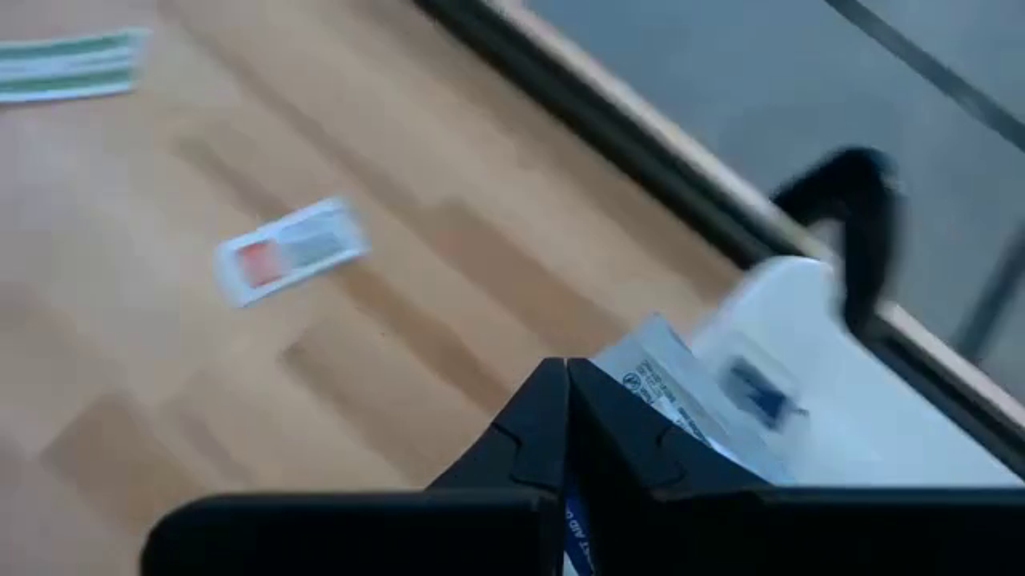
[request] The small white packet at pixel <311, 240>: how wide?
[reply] Around 32 millimeters
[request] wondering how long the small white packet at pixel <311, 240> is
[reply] Around 69 millimeters
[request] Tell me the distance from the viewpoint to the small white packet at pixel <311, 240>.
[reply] Around 253 millimeters
